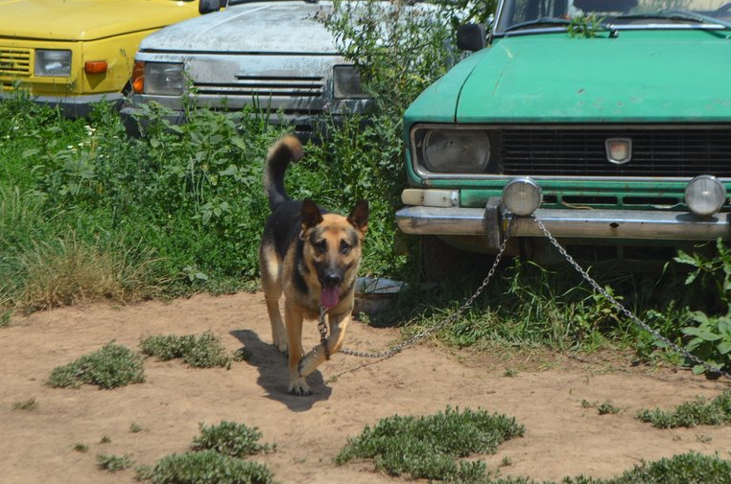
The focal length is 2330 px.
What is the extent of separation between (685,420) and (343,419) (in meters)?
1.53

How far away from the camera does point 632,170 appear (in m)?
11.0

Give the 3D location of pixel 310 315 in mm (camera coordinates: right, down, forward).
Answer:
(-258, 346, 10931)

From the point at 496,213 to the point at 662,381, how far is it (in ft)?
3.62

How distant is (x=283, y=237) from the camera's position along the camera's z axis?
456 inches

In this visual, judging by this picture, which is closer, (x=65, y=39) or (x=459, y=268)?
(x=459, y=268)

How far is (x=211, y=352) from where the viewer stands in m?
11.8

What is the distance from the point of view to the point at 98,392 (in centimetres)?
1072

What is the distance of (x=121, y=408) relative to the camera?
10.2 m

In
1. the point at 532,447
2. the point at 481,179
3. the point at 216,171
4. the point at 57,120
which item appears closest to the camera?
the point at 532,447

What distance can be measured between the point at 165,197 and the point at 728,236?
5698 mm

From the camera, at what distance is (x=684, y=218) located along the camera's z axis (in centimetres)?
1057

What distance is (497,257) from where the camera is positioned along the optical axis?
11301 millimetres

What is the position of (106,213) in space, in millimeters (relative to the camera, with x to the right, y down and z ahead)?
(-1691, -187, 15178)

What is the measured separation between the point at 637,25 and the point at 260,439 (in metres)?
4.37

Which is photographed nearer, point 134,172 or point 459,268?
point 459,268

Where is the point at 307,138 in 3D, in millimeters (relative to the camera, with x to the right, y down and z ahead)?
(-407, -727, 16365)

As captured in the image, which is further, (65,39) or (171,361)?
(65,39)

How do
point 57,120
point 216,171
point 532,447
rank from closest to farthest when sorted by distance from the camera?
point 532,447 → point 216,171 → point 57,120

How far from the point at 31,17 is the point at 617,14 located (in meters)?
8.18

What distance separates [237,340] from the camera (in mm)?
12606

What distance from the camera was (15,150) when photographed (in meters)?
18.8

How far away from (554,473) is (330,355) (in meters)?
2.46
